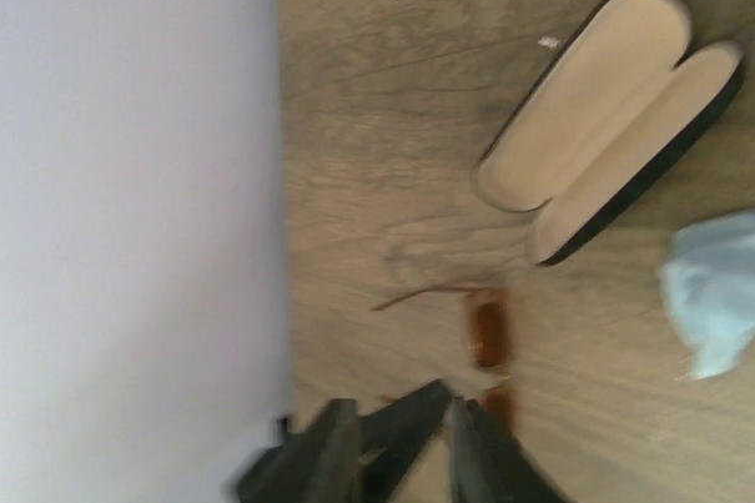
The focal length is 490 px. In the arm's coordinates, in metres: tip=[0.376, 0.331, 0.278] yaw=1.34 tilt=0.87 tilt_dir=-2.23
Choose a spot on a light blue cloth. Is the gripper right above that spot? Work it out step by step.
Light blue cloth: at (729, 271)
Going straight down, the gripper lands at: (724, 287)
Error right in the picture ≈ -0.001 m
Error up in the picture ≈ 0.007 m
Picture right, in the arm's axes = (cos(yaw), sin(yaw)) = (cos(1.34), sin(1.34)) = (0.229, 0.973)
Picture up, in the arm's axes = (-sin(yaw), cos(yaw)) = (-0.973, 0.229)
Move = error right × picture right + error up × picture up = -0.001 × (0.229, 0.973) + 0.007 × (-0.973, 0.229) = (-0.007, 0.001) m
Goal = tip + move = (0.376, 0.331) + (-0.007, 0.001) = (0.369, 0.332) m
Length of the move = √((-0.007)² + 0.001²) = 0.007 m
Lined up (within 0.02 m)? 0.007 < 0.02, so yes
